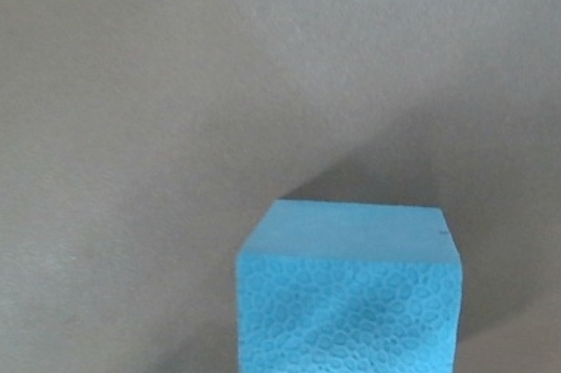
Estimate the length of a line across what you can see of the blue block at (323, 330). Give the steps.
Physical size ≈ 5.5 cm
Opposite edges: (238, 326), (455, 337)
Size in the image = sqrt((455 - 238)^2 + (337 - 326)^2) = 217 px
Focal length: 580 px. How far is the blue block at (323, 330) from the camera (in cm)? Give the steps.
Depth = focal length * physical size / size in the image = 580 * 5.5 / 217 = 14.7 cm
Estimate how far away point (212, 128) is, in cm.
20.0
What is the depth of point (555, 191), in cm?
19.9
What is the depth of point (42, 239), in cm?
21.2
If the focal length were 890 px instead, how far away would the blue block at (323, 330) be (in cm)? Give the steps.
Depth = focal length * physical size / size in the image = 890 * 5.5 / 217 = 22.6 cm
